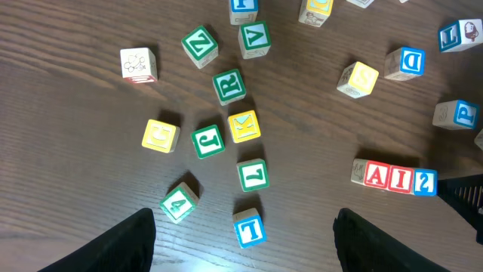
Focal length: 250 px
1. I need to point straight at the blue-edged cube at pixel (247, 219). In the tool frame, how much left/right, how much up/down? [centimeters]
right 0.5 cm, down 12.7 cm
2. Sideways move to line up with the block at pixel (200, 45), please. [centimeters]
left 4.6 cm
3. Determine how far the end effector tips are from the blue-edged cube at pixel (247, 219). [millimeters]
181 mm
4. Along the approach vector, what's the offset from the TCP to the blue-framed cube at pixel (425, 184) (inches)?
6.3 in
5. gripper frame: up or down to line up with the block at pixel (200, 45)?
up
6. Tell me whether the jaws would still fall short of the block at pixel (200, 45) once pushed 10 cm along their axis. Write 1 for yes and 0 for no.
1
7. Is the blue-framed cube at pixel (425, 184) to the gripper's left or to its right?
right
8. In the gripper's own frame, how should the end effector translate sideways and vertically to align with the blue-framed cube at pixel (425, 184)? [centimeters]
right 21.5 cm, down 10.5 cm
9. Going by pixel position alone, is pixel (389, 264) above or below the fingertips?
below
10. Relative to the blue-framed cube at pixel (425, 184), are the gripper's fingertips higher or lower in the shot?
lower
